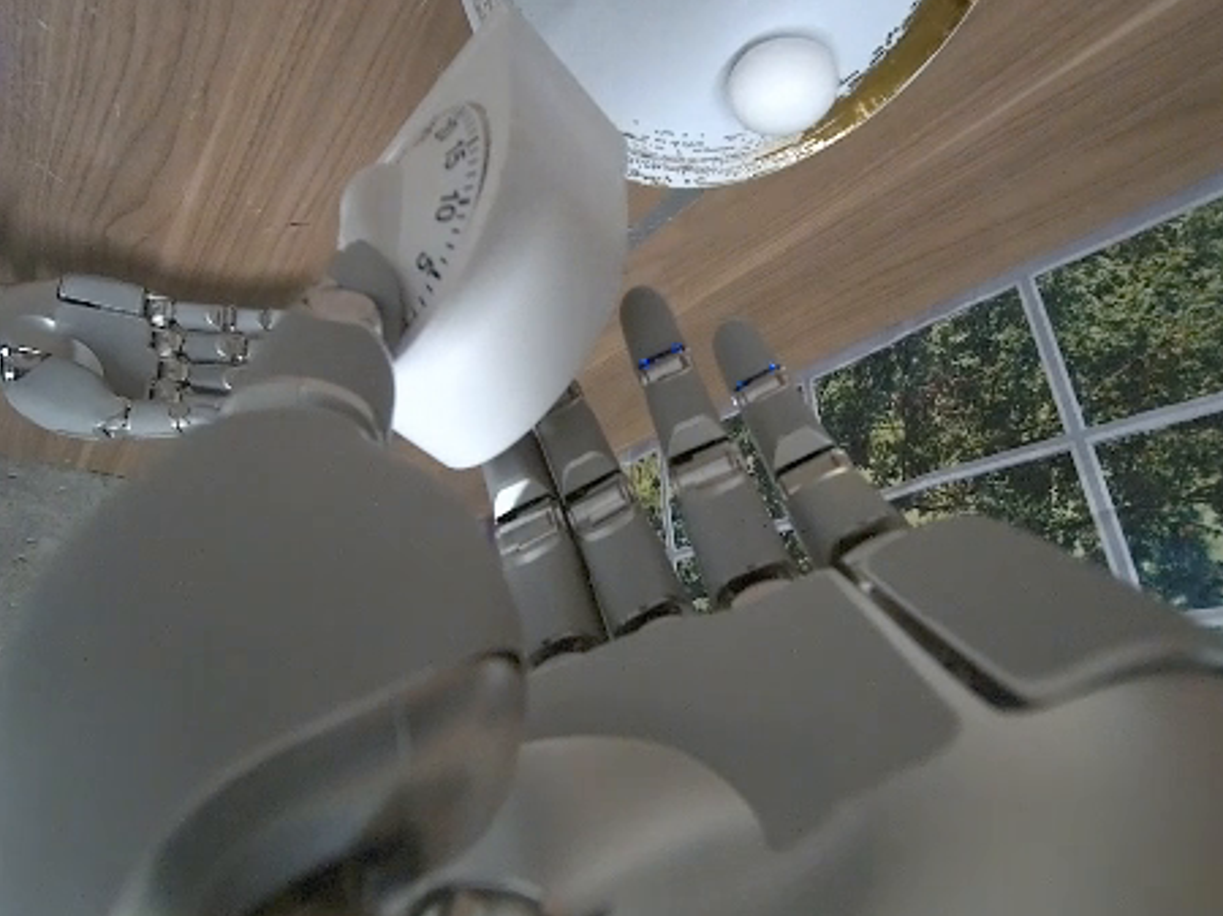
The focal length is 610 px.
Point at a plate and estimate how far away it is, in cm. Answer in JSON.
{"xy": [868, 69], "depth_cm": 34.3}
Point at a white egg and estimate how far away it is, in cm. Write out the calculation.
Position in the image: (786, 85)
Edges: (724, 86), (838, 86)
Apparent span = 838 - 724 = 114 px
Real span ≈ 6.0 cm
Distance from the camera = focal length · real span / apparent span = 610 · 6.0 / 114 = 32.1 cm
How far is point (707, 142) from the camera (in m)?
0.38
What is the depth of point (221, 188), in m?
0.41
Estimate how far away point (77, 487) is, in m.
0.78
